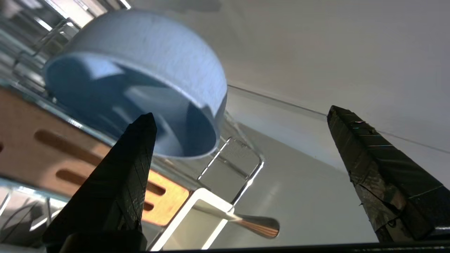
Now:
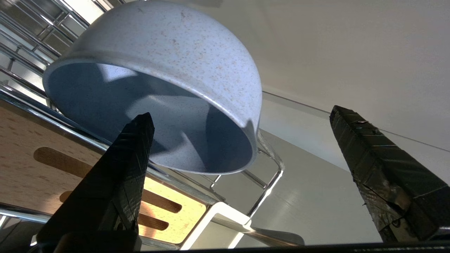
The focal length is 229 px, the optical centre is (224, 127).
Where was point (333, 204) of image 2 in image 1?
[309, 192]
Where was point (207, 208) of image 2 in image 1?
[190, 193]
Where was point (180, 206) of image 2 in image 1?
[164, 189]
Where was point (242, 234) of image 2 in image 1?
[226, 220]
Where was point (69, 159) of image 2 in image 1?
[64, 141]
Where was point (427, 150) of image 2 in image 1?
[393, 142]
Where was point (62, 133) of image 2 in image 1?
[58, 118]
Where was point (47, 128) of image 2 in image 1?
[45, 113]
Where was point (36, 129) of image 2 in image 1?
[36, 113]
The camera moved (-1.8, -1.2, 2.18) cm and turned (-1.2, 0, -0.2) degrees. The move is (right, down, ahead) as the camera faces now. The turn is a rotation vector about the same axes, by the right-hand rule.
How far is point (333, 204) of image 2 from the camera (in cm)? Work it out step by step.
Match in image 1: (309, 192)
Lens distortion: small
Without the rotation = (309, 192) rotated by (1.2, 0, 0.2) degrees = (308, 187)
Parallax in x = 308 − 333 = -25 px
Pixels from centre = 308 − 224 = 84 px
Depth = (focal length × move right − pixels from centre × move ahead) ÷ parallax = (229 × (-1.8) − 84 × 2.18) ÷ (-25) = (-412.2 − 183.12) ÷ (-25) = -595.32 ÷ (-25) = 23.8 cm
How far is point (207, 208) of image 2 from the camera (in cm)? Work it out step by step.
Match in image 1: (190, 193)
Lens distortion: small
Without the rotation = (190, 193) rotated by (1.2, 0, 0.2) degrees = (190, 188)
Parallax in y = 188 − 208 = -20 px
Pixels from centre = 188 − 127 = 61 px
Depth = (focal length × move down − pixels from centre × move ahead) ÷ parallax = (229 × (-1.2) − 61 × 2.18) ÷ (-20) = (-274.8 − 132.98) ÷ (-20) = -407.78 ÷ (-20) = 20.4 cm
